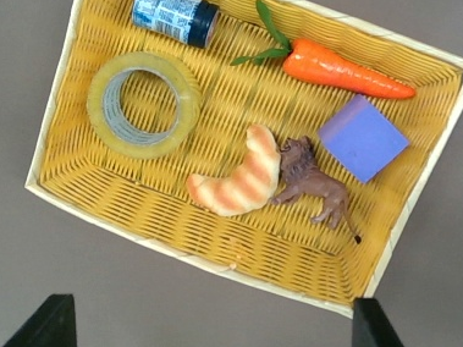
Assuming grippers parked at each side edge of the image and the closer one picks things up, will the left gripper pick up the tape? Yes.
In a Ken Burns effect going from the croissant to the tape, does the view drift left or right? Left.
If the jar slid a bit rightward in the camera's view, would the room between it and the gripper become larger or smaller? Smaller.
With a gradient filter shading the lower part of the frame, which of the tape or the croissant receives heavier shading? The croissant.
